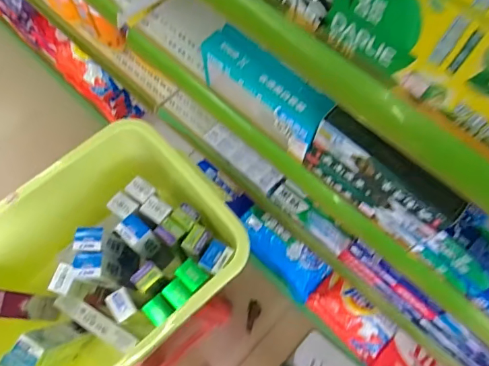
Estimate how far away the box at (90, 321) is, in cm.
86.3
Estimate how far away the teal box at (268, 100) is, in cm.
63.7
